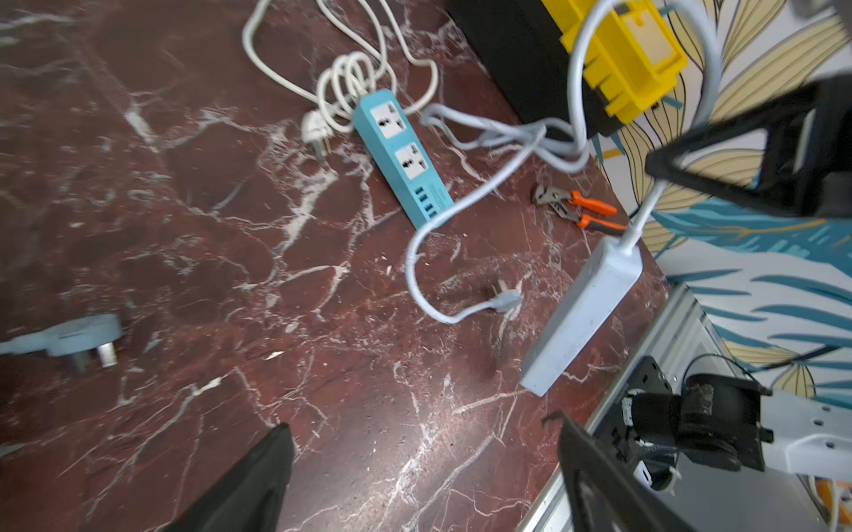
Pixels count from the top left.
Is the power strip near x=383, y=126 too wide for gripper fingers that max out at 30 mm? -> Yes.
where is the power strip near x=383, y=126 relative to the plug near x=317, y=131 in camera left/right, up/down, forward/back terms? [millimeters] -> Right: 70 mm; up: 10 mm; forward: 11 mm.
